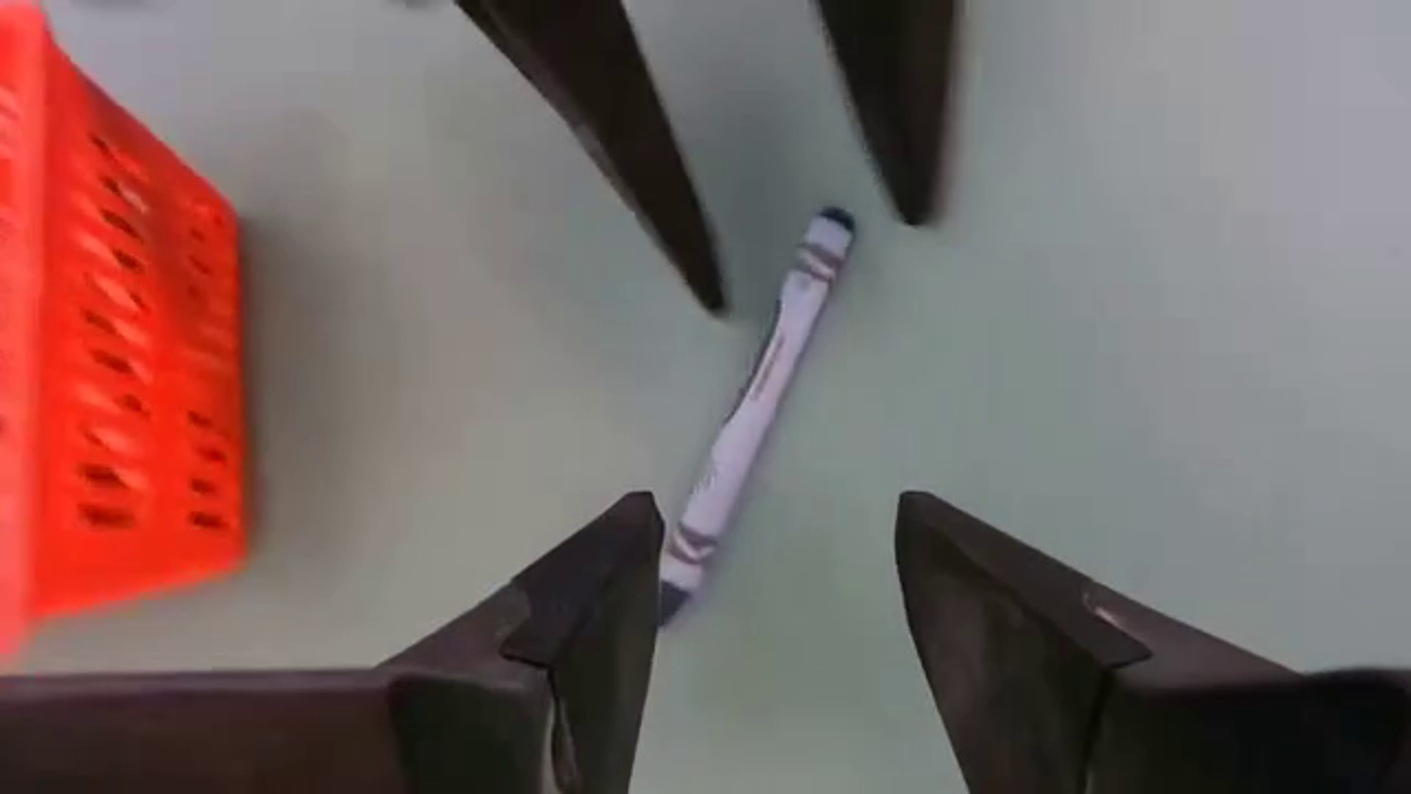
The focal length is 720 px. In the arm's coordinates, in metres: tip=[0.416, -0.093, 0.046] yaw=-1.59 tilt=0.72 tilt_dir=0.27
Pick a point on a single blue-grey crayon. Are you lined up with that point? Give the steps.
Single blue-grey crayon: at (752, 417)
Spot straight below the gripper: (805, 553)
Error right in the image ≈ -0.009 m
Error up in the image ≈ 0.027 m
Image right, in the arm's axes = (cos(yaw), sin(yaw)) = (cos(-1.59), sin(-1.59)) = (-0.019, -1.000)
Image up, in the arm's axes = (-sin(yaw), cos(yaw)) = (1.000, -0.019)
Move = error right × image right + error up × image up = -0.009 × (-0.019, -1.000) + 0.027 × (1.000, -0.019) = (0.027, 0.008) m
New position = tip + move = (0.416, -0.093) + (0.027, 0.008) = (0.443, -0.085) m
Distance to move = √(0.027² + 0.008²) = 0.028 m
Lined up (within 0.02 m)? 0.028 ≥ 0.02, so no
